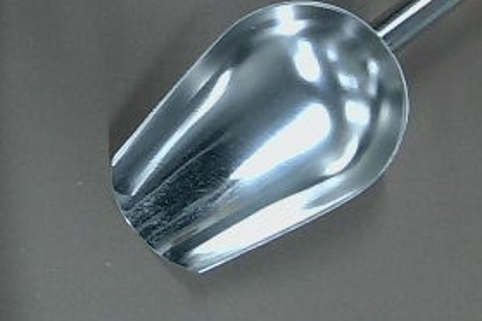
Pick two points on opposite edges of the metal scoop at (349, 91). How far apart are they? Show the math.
Real size ≈ 8.5 cm
Edges: (305, 2), (386, 164)
Size in the image = √((386 - 305)² + (164 - 2)²) = 181 px
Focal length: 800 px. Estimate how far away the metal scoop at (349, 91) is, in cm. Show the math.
Distance from the camera = focal length · real size / size in the image = 800 · 8.5 / 181 = 37.6 cm
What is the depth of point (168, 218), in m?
0.400
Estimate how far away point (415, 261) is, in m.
0.410
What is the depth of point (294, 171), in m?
0.393
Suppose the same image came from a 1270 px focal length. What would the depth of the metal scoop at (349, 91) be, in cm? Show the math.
Distance from the camera = focal length · real size / size in the image = 1270 · 8.5 / 181 = 59.6 cm
